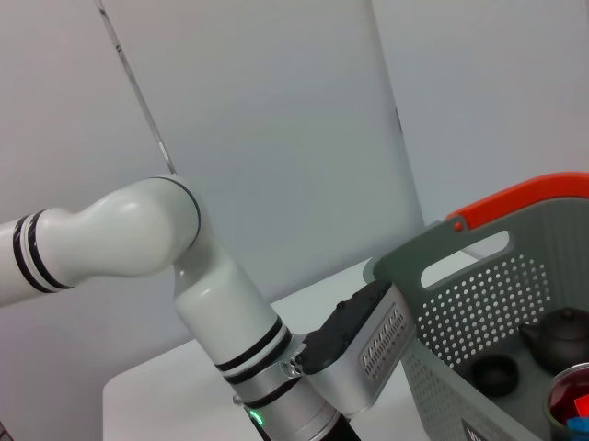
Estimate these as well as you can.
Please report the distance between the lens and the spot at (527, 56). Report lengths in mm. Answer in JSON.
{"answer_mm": 608}
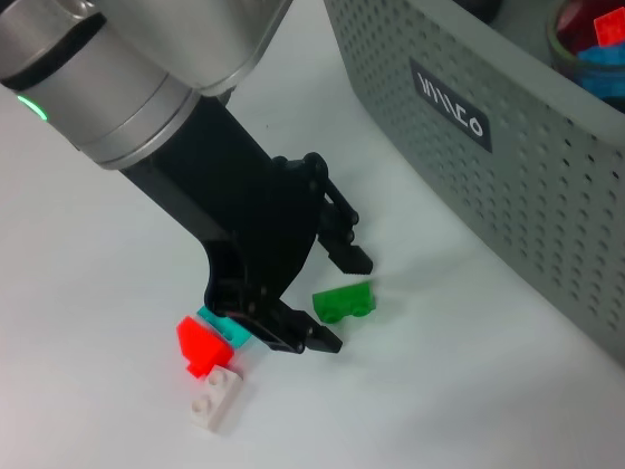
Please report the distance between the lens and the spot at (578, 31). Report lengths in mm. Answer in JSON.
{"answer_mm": 348}
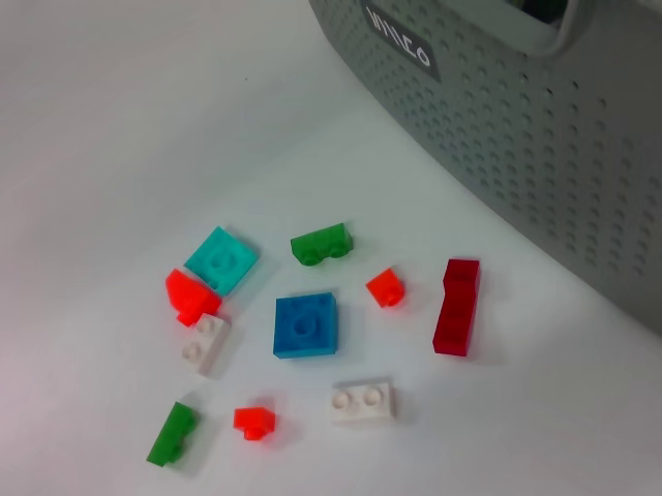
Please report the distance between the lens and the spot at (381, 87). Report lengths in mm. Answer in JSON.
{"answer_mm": 353}
